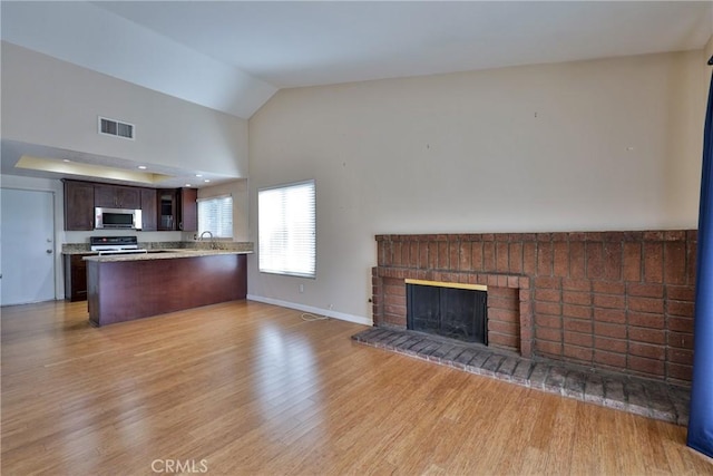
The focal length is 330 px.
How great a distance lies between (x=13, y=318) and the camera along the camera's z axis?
495 cm

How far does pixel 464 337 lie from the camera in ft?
12.2

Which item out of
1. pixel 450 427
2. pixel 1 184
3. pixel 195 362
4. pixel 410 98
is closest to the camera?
pixel 450 427

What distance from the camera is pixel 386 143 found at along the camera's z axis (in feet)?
14.1

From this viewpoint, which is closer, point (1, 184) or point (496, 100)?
point (496, 100)

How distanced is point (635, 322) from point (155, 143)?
19.7ft

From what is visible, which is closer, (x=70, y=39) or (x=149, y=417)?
(x=149, y=417)

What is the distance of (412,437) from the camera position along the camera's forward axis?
2.09m

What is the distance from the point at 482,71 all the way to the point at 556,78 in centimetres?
73

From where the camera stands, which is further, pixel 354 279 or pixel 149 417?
pixel 354 279

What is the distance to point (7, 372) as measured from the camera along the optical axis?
3045 mm

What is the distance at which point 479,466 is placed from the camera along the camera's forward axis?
1.83m

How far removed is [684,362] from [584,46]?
271 centimetres

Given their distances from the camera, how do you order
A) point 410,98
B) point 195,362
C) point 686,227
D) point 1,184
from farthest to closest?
point 1,184 > point 410,98 > point 195,362 > point 686,227

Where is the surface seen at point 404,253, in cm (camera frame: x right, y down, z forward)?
(60, 19, 409)

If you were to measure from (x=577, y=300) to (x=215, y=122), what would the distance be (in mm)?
5687

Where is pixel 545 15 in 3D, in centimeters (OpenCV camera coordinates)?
(143, -169, 252)

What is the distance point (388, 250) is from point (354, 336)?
113 cm

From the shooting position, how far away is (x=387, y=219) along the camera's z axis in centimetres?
430

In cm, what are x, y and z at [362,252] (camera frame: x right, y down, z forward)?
(8, 20, 454)

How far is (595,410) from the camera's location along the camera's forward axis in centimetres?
238

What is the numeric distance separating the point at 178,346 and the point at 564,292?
4066 mm

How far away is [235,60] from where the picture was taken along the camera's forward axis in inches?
170
